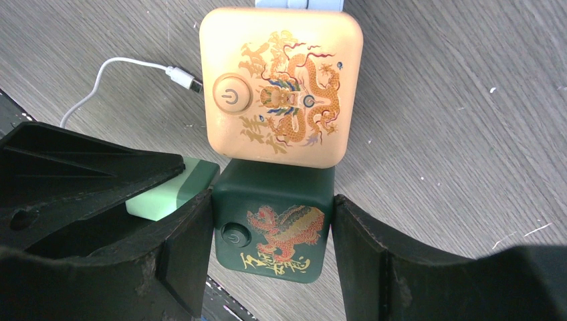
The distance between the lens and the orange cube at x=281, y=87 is 10.1 cm.
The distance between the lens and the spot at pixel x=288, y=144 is 11.1 cm.
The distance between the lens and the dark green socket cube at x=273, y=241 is 13.9 cm.
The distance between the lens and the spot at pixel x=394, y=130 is 18.6 cm.
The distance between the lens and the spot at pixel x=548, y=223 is 19.1 cm.
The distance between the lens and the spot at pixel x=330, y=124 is 10.4 cm.
